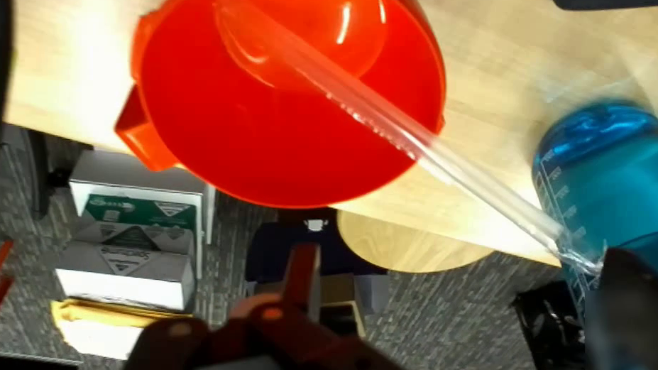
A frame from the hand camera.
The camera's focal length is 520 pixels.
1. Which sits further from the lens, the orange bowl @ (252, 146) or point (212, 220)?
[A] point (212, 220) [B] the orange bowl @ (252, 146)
[A]
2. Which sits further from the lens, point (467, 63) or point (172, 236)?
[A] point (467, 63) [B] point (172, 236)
[B]
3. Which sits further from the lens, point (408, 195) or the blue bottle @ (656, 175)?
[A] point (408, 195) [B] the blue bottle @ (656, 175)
[A]
